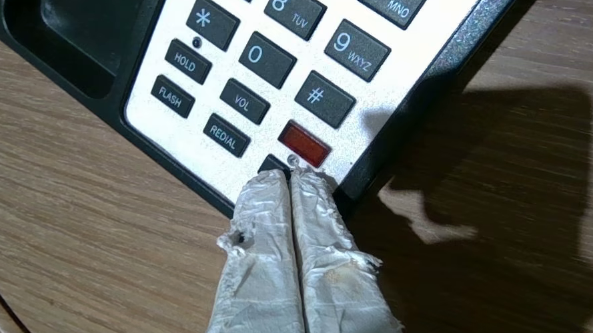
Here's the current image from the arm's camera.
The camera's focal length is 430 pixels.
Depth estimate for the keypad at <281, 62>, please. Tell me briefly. In this image, the depth of the keypad at <281, 62> is roughly 11.2cm.
